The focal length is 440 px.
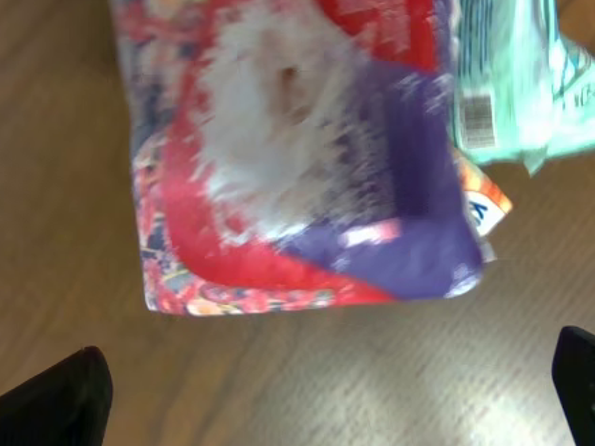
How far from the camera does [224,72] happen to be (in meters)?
0.141

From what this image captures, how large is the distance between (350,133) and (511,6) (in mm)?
86

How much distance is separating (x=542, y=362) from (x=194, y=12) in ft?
0.752

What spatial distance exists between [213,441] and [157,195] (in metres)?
0.153

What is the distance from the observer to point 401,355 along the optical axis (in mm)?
228

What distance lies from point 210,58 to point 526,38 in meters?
0.116

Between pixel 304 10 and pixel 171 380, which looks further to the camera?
pixel 171 380

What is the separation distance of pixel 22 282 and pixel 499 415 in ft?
0.854

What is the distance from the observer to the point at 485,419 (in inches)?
9.04

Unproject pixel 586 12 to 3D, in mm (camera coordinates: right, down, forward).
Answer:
(137, -100, 198)

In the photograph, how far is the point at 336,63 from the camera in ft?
0.439

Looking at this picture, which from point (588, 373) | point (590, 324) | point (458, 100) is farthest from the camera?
point (590, 324)

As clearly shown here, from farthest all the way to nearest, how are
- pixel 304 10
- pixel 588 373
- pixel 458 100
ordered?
pixel 458 100 > pixel 304 10 > pixel 588 373

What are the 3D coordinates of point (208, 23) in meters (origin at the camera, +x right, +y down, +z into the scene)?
(-0.029, -0.065, 0.143)

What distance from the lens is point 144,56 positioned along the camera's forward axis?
152 mm

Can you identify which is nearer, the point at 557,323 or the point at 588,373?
the point at 588,373

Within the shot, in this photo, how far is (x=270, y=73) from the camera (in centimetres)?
13.9

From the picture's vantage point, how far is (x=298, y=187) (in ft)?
0.455

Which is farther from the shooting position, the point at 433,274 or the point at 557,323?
the point at 557,323

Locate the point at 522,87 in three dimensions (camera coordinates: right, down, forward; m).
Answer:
(0.088, -0.053, 0.167)

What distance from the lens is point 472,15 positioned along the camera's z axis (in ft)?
0.541

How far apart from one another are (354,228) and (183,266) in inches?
2.56

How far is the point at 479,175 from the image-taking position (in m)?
0.184
